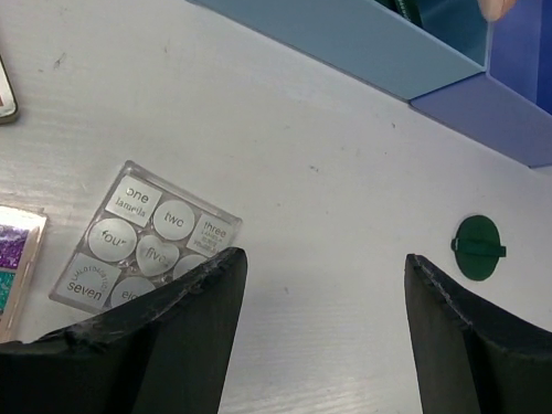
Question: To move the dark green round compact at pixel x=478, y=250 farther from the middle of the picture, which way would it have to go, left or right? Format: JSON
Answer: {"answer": "right"}

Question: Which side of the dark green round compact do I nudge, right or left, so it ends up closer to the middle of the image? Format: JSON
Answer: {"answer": "right"}

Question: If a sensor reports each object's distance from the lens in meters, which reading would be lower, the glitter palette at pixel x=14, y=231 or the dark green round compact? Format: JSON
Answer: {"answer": "the glitter palette"}

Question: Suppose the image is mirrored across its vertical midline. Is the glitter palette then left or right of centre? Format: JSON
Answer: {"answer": "right"}

